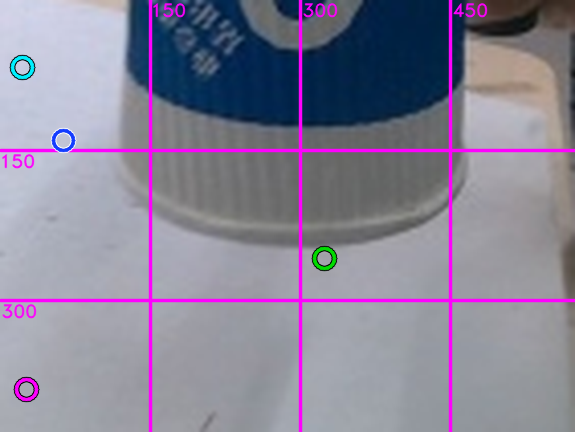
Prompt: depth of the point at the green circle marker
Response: 342 millimetres.

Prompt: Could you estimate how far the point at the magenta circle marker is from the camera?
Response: 267 millimetres.

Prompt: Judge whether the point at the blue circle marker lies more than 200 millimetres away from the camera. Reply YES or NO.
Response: YES.

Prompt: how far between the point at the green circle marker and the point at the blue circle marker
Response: 128 millimetres.

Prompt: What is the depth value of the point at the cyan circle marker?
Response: 426 millimetres.

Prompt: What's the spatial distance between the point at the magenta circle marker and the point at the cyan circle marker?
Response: 209 millimetres.

